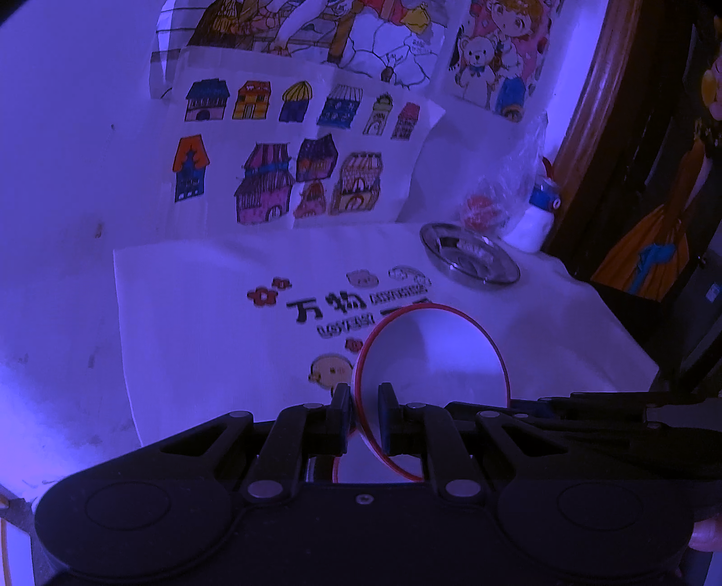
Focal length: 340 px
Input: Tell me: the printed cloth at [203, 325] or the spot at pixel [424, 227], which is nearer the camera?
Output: printed cloth at [203, 325]
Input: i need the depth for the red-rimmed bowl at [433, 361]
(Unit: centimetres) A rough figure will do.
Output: 18
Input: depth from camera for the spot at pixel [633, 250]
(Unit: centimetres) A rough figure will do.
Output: 83
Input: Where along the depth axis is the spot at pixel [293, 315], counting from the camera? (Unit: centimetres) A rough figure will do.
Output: 33
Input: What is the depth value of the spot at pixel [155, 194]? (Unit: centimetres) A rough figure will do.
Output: 32
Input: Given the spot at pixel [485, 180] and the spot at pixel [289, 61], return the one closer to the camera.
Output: spot at pixel [289, 61]
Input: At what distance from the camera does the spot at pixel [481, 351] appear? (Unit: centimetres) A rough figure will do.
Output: 17
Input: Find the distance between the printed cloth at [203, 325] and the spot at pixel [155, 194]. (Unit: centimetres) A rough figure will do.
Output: 18
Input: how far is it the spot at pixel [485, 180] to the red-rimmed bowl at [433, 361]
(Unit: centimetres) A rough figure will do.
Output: 52
